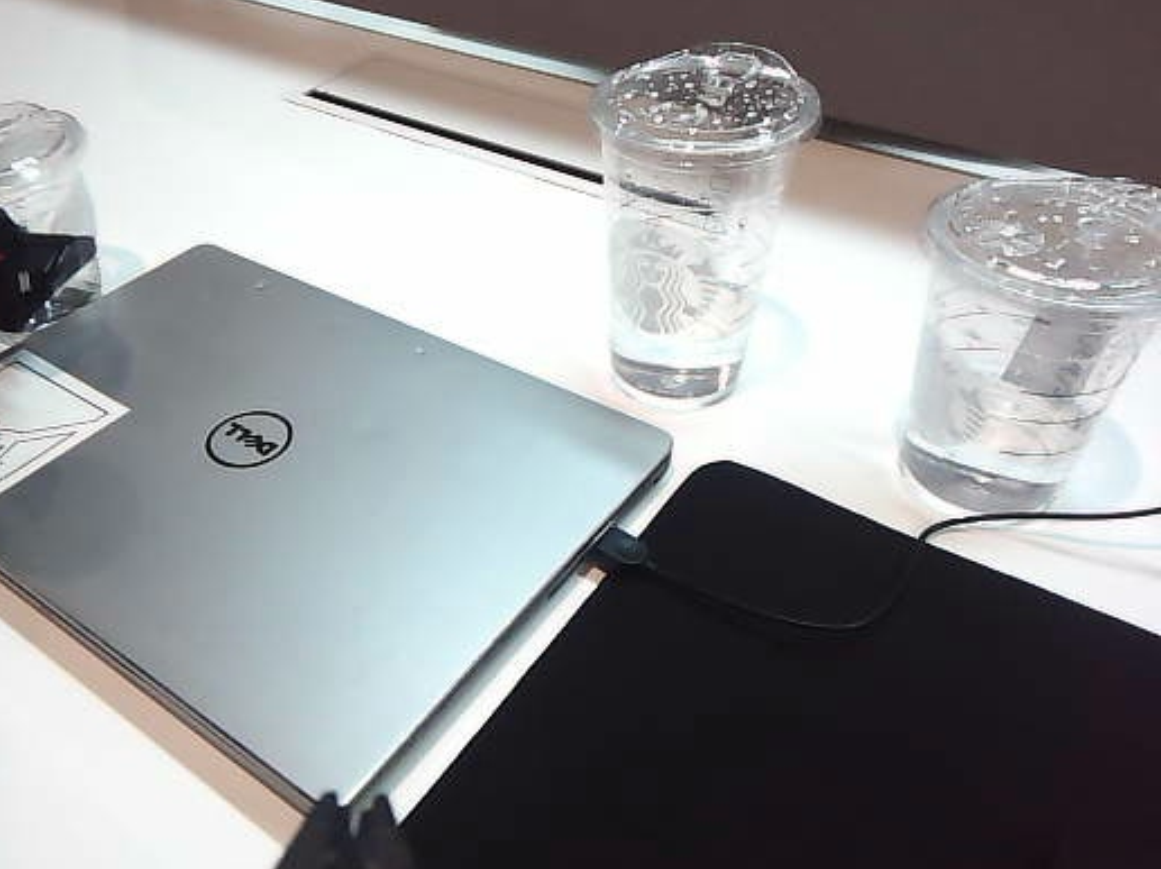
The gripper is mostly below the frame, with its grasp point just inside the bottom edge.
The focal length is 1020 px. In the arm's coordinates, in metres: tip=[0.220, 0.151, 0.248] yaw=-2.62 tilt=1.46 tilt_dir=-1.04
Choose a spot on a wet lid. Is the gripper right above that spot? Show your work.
Wet lid: at (715, 97)
Where the gripper would land: below the picture
Error right in the picture ≈ 0.108 m
Error up in the picture ≈ 0.382 m
Picture right, in the arm's axes = (cos(yaw), sin(yaw)) = (cos(-2.62), sin(-2.62)) = (-0.867, -0.498)
Picture up, in the arm's axes = (-sin(yaw), cos(yaw)) = (0.498, -0.867)
Move = error right × picture right + error up × picture up = 0.108 × (-0.867, -0.498) + 0.382 × (0.498, -0.867) = (0.097, -0.385) m
Goal = tip + move = (0.220, 0.151) + (0.097, -0.385) = (0.317, -0.234) m
Length of the move = √(0.097² + (-0.385)²) = 0.397 m
Lined up (within 0.02 m)? 0.397 ≥ 0.02, so no
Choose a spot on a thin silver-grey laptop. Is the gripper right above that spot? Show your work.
Thin silver-grey laptop: at (290, 501)
Where the gripper would land: below the picture
Error right in the picture ≈ -0.073 m
Error up in the picture ≈ 0.276 m
Picture right, in the arm's axes = (cos(yaw), sin(yaw)) = (cos(-2.62), sin(-2.62)) = (-0.867, -0.498)
Picture up, in the arm's axes = (-sin(yaw), cos(yaw)) = (0.498, -0.867)
Move = error right × picture right + error up × picture up = -0.073 × (-0.867, -0.498) + 0.276 × (0.498, -0.867) = (0.201, -0.203) m
Goal = tip + move = (0.220, 0.151) + (0.201, -0.203) = (0.421, -0.052) m
Length of the move = √(0.201² + (-0.203)²) = 0.286 m
Lined up (within 0.02 m)? 0.286 ≥ 0.02, so no
